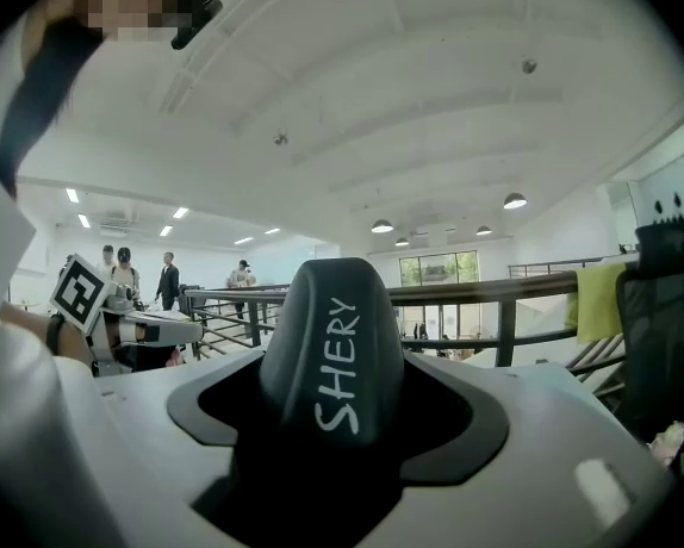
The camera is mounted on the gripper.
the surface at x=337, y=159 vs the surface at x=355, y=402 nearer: surface at x=355, y=402
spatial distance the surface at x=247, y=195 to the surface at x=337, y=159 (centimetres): 203
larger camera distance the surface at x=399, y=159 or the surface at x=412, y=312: surface at x=412, y=312
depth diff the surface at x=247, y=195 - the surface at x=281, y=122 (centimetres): 76
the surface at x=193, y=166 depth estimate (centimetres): 200
